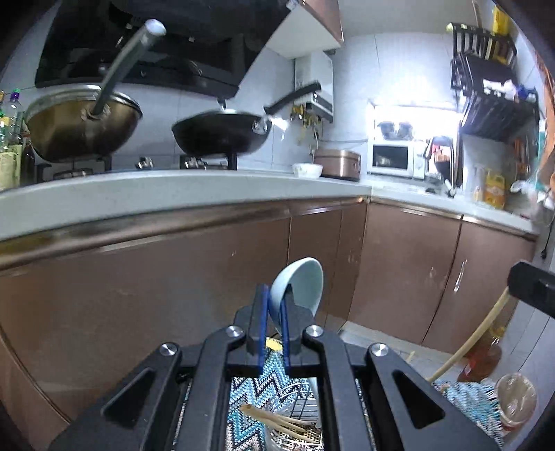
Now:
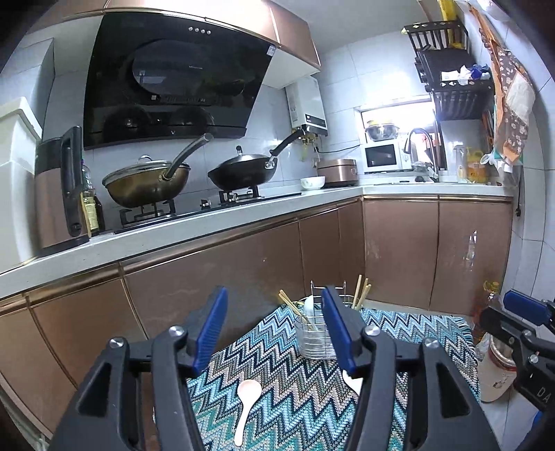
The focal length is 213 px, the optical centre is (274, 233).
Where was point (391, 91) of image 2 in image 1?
[413, 90]
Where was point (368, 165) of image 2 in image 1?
[374, 164]
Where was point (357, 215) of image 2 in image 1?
[360, 220]
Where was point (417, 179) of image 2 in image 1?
[428, 191]
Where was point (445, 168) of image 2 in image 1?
[459, 186]
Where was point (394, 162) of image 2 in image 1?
[405, 167]
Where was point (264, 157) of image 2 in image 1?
[253, 115]
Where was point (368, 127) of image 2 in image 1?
[381, 123]
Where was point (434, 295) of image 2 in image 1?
[432, 328]
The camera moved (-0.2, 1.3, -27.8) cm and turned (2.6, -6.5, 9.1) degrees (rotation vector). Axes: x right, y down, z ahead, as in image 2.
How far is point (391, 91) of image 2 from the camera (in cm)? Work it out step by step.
In image 1: (413, 90)
Lens distortion: too large to triangulate
Estimated depth: about 122.3 cm
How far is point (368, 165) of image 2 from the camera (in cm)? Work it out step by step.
In image 1: (374, 164)
Lens distortion: too large to triangulate
Estimated depth: about 153.5 cm
